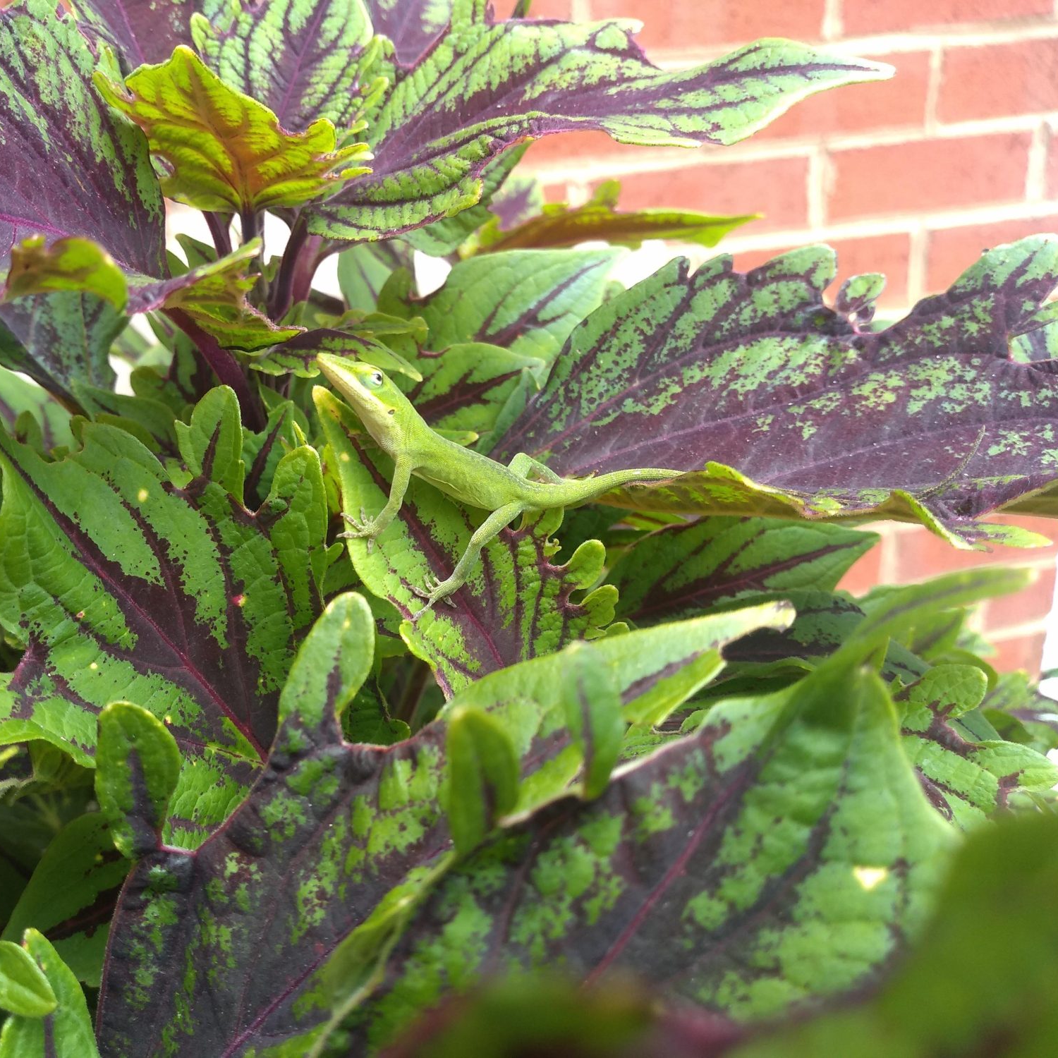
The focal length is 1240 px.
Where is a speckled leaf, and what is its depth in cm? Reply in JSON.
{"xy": [699, 869], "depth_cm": 20.7}
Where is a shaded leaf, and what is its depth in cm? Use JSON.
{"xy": [545, 97], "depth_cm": 33.3}
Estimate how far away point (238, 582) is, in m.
0.308
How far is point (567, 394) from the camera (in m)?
0.359
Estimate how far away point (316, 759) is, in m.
0.251
